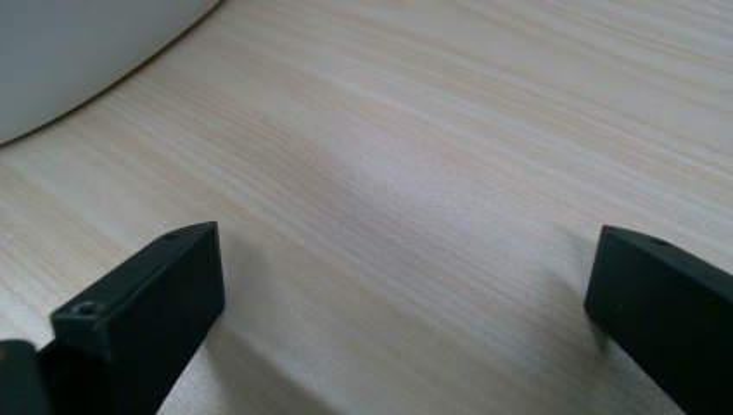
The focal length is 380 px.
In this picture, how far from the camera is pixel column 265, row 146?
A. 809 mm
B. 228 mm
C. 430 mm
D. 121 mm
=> D. 121 mm
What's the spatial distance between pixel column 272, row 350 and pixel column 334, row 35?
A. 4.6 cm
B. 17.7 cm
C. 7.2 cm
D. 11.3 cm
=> D. 11.3 cm
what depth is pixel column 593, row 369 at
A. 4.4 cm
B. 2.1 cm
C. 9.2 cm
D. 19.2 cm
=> C. 9.2 cm
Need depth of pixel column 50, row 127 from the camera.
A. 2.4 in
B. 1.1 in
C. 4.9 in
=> C. 4.9 in
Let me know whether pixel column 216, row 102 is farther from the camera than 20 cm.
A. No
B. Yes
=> A. No
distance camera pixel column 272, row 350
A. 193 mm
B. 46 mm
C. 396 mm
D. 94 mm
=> D. 94 mm
